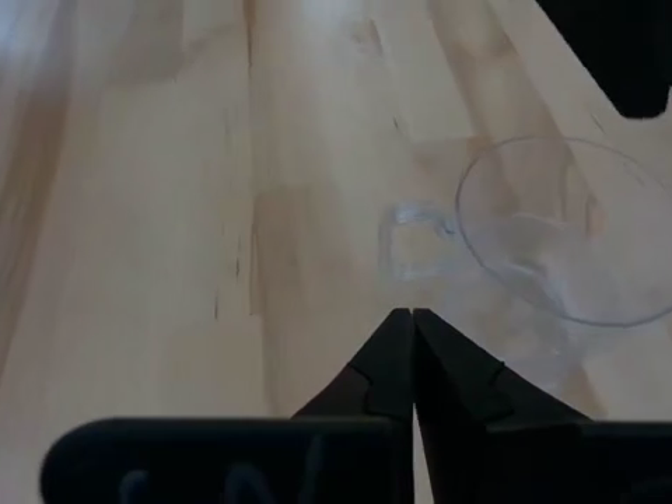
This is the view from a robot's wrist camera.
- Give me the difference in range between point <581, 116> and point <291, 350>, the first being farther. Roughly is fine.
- 7 cm.
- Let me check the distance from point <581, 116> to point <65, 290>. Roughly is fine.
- 30 cm.
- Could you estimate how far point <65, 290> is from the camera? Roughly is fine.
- 23 cm.
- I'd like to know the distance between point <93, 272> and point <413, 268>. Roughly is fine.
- 16 cm.
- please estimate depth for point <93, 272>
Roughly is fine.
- 23 cm.
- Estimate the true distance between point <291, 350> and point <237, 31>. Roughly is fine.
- 25 cm.
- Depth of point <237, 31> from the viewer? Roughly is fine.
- 34 cm.
